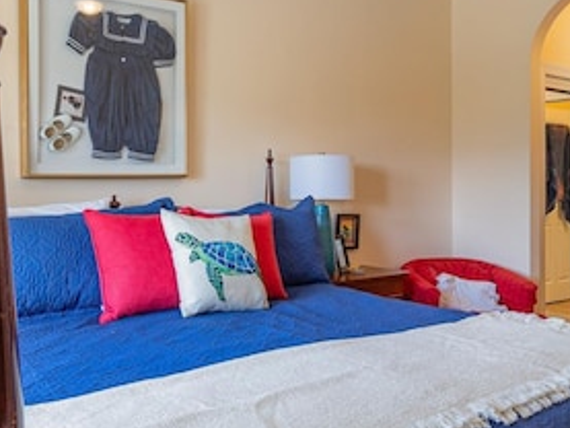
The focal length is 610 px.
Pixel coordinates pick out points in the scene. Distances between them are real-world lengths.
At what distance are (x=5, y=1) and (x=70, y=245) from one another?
117 centimetres

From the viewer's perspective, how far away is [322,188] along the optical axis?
3233 millimetres

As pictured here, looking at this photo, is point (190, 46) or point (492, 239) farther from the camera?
point (492, 239)

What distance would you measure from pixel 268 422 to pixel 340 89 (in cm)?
289

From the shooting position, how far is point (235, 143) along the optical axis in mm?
3281

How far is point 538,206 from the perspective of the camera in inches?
160

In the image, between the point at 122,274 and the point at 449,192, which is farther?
the point at 449,192

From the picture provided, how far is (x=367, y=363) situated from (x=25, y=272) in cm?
121

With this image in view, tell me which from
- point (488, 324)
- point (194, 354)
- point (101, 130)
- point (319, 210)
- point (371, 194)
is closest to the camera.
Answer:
point (194, 354)

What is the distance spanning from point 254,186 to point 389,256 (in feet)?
3.84

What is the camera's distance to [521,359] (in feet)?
5.02

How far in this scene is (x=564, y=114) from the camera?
4.98 metres

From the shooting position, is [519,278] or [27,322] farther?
[519,278]

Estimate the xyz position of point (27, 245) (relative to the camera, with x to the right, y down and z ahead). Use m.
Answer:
(-0.89, 0.11, 2.07)

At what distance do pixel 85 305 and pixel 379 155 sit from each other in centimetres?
237

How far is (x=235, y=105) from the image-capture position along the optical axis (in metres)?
3.27

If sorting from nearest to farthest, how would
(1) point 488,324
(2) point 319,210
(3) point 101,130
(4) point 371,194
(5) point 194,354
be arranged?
(5) point 194,354 < (1) point 488,324 < (3) point 101,130 < (2) point 319,210 < (4) point 371,194

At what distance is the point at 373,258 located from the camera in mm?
3949

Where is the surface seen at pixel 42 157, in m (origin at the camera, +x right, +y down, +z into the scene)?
(-1.08, -0.25, 2.63)

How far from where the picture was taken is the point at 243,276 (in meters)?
2.17

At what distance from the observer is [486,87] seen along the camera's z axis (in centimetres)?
419

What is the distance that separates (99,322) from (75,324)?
3.3 inches

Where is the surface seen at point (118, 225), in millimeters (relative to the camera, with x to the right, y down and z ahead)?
(-603, 37, 2168)
